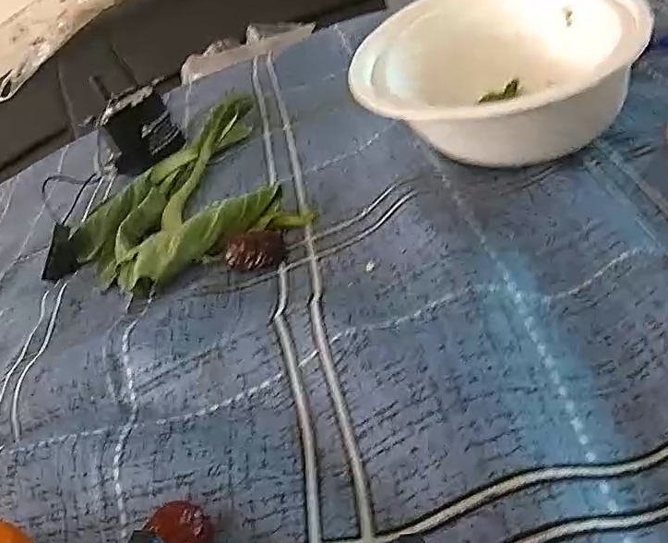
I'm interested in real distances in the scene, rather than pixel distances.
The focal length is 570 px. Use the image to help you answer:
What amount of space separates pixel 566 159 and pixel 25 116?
1320 mm

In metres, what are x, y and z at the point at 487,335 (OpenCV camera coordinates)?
(0.048, 0.018, 0.171)

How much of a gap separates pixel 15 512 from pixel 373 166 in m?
0.232

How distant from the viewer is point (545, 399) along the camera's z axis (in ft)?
0.489

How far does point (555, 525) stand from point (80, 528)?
0.522ft

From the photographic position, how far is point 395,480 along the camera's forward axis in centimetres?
14.8

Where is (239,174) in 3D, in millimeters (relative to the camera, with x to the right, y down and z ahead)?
(-56, -60, 343)

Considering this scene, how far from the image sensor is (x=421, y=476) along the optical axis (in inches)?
5.75

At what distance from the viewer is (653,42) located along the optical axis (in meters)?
0.295

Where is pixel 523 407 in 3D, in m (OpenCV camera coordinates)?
(0.054, 0.036, 0.149)

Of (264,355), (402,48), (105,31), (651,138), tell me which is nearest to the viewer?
(264,355)

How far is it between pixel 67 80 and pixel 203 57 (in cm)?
51.1

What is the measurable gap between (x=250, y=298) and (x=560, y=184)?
0.141 meters

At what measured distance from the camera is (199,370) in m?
0.211

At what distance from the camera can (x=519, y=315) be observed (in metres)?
0.176

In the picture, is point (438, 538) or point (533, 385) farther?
point (533, 385)

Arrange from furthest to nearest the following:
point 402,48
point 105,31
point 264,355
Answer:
point 105,31 → point 402,48 → point 264,355

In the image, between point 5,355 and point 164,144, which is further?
point 164,144

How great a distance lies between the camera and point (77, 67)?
3.819ft

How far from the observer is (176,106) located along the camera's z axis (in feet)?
1.613

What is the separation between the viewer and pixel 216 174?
0.357m

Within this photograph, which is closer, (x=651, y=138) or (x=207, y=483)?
(x=207, y=483)

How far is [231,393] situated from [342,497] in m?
0.064
